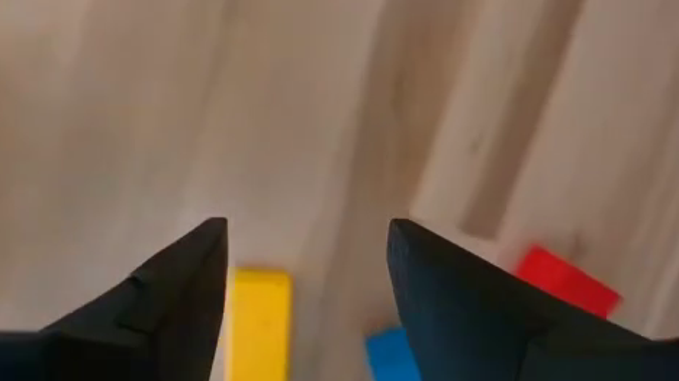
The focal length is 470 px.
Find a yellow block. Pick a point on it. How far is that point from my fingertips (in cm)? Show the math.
Where the fingertips would meet: pixel (316, 243), depth ≈ 11.0 cm
Yellow block: pixel (261, 287), depth ≈ 22.2 cm
Forward = object depth - fingertip depth = 22.2 - 11.0 = 11.2 cm
Right of the fingertips ≈ -1.6 cm
Down from the fingertips ≈ 4.1 cm
Total distance = √(forward² + right² + down²) = √(11.2² + (-1.6)² + 4.1²) = 12.0 cm
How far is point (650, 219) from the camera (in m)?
0.221
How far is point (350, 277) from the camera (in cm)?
23.3
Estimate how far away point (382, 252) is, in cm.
23.0
